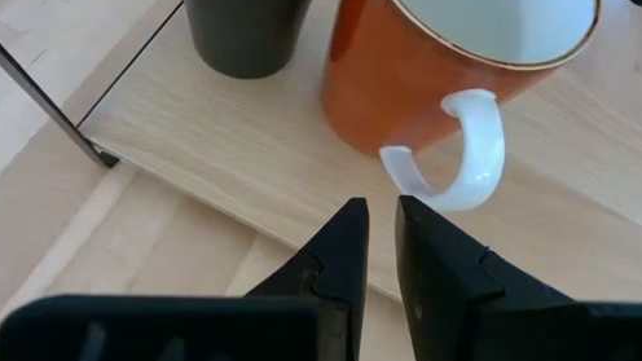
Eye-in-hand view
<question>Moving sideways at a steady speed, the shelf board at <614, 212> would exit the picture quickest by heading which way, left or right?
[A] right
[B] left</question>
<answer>A</answer>
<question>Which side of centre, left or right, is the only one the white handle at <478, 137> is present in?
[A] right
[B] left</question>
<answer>A</answer>
